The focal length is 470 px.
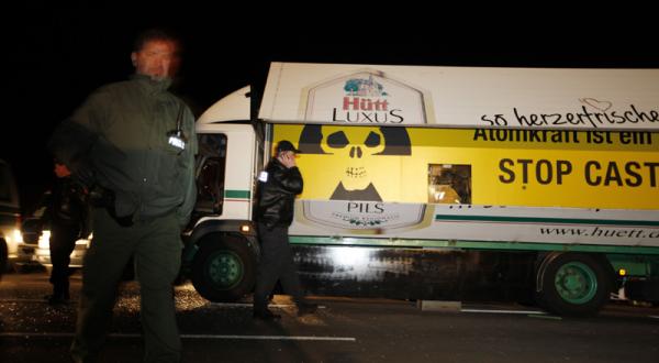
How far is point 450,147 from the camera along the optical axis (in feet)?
22.7

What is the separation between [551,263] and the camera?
650cm

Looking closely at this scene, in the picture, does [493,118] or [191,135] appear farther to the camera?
[493,118]

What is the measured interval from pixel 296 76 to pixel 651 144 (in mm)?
5227

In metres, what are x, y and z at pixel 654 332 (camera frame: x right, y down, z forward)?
(3.67, 1.71, 5.34)

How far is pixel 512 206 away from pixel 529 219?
289mm

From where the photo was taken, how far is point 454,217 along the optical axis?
6.61m

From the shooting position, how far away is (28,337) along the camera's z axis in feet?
14.0

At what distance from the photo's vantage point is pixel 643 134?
266 inches

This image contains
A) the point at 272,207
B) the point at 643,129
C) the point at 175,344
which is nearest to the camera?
the point at 175,344

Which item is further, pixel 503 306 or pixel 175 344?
pixel 503 306

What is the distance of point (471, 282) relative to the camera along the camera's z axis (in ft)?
21.2

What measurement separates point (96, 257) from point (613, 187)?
677 centimetres

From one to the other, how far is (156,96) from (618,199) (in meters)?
6.51

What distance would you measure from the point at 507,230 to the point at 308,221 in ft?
9.17

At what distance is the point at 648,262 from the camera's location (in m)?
6.59

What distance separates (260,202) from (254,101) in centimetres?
213

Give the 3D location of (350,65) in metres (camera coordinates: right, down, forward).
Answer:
(0.33, -1.79, 7.28)

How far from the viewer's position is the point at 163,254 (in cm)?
254

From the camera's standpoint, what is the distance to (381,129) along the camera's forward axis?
6984 millimetres

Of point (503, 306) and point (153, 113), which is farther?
point (503, 306)

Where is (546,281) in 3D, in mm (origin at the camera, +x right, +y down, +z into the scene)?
(2959, 1356, 6438)

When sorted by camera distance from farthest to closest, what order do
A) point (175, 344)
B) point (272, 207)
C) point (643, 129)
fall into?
point (643, 129) > point (272, 207) > point (175, 344)
